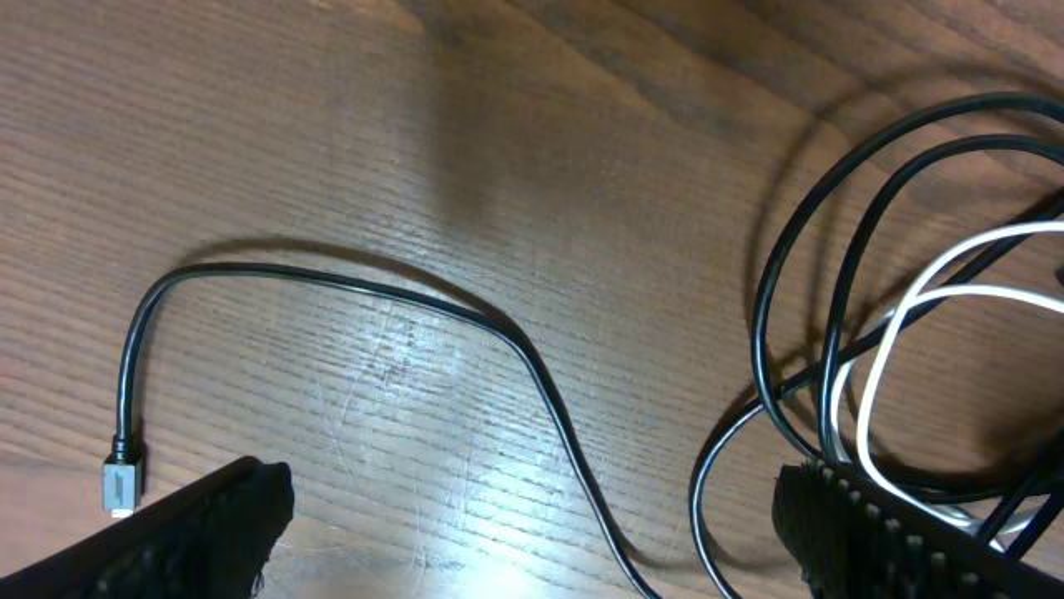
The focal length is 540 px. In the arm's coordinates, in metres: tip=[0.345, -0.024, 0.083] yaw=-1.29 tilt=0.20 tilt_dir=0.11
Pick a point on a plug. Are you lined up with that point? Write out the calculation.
Plug: pixel (123, 471)
Where the gripper would land: (524, 329)
Error right in the picture ≈ -0.147 m
Error up in the picture ≈ -0.053 m
Picture right, in the arm's axes = (cos(yaw), sin(yaw)) = (cos(-1.29), sin(-1.29)) = (0.277, -0.961)
Picture up, in the arm's axes = (-sin(yaw), cos(yaw)) = (0.961, 0.277)
Move = error right × picture right + error up × picture up = -0.147 × (0.277, -0.961) + (-0.053) × (0.961, 0.277) = (-0.092, 0.127) m
Target = tip + move = (0.345, -0.024) + (-0.092, 0.127) = (0.253, 0.103) m
Length of the move = √((-0.092)² + 0.127²) = 0.157 m
Lined up (within 0.02 m)? 0.157 ≥ 0.02, so no
